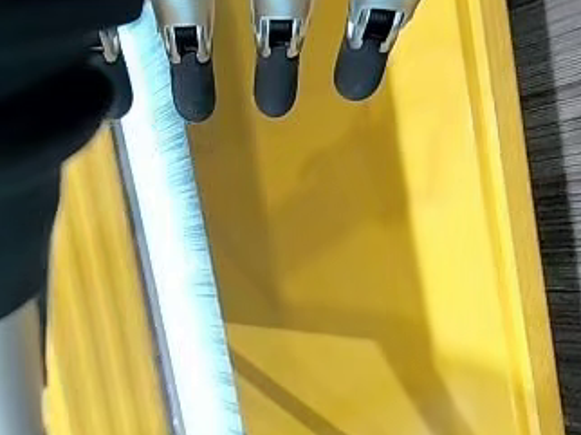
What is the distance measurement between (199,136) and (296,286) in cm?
23.9

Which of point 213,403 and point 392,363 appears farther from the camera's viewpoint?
point 213,403

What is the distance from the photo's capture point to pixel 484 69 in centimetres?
43.3

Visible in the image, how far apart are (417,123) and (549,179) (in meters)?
0.198

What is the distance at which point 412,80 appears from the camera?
1.583 ft

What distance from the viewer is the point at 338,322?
61.4cm

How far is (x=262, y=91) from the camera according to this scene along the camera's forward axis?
0.181 meters

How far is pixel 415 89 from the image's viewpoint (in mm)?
481

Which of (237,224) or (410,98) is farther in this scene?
(237,224)

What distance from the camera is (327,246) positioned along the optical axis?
1.970ft

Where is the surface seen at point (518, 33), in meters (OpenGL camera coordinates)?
(0.227, 0.185, -0.591)

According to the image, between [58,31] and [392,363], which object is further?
[392,363]

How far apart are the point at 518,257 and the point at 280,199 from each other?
268 millimetres

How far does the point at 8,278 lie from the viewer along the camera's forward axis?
0.210ft

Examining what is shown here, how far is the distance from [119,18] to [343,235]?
1.726 ft

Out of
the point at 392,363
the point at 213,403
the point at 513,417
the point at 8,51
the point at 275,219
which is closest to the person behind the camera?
the point at 8,51

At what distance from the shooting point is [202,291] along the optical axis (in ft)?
3.292

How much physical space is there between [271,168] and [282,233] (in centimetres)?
7.6

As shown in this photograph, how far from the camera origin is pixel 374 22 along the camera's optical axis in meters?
0.141

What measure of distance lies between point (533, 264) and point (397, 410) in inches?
8.23

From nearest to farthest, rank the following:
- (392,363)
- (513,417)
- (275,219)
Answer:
(513,417), (392,363), (275,219)

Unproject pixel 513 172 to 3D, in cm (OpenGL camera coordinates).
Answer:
(16.9, 3.5, -45.1)

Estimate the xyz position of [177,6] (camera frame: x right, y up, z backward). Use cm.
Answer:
(-2.8, 5.2, -13.9)
